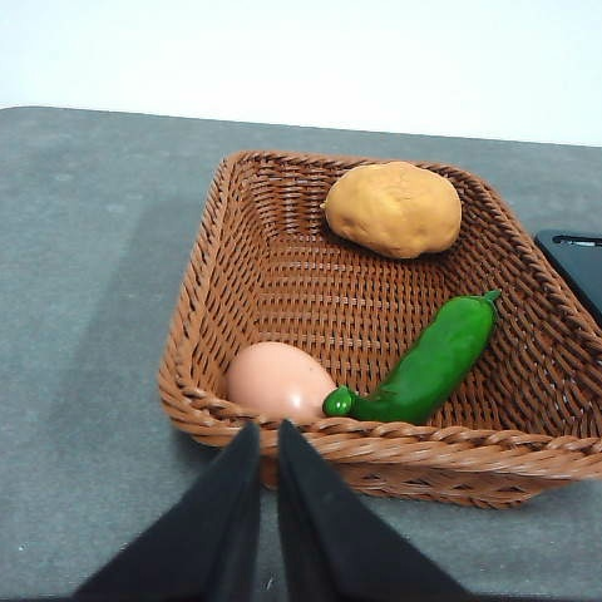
From the camera's perspective, is 'to the left of the green pepper at x=428, y=373' a wrong description of where the pale egg at x=275, y=379 is? Answer: no
Which side of the photo, top or bottom, should a crop start from so that the green pepper at x=428, y=373 disappears before the orange-yellow rounded fruit at x=398, y=207? Answer: bottom
If someone said the pale egg at x=275, y=379 is nearer the camera than the orange-yellow rounded fruit at x=398, y=207, would they be wrong or right? Answer: right
If a cursor that belongs on the pale egg at x=275, y=379 sat on the green pepper at x=428, y=373 instead, which way would it be off, right or left? Answer: right
